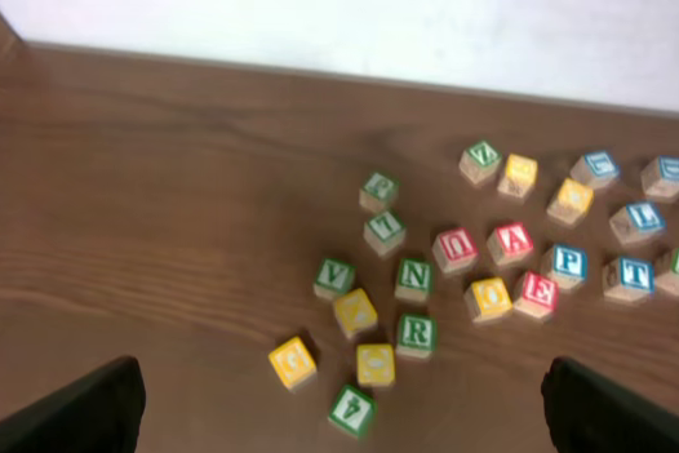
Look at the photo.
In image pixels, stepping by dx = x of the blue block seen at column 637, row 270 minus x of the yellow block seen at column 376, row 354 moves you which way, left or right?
Right
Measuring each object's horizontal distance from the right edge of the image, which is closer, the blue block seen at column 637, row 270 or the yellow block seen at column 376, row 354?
The blue block
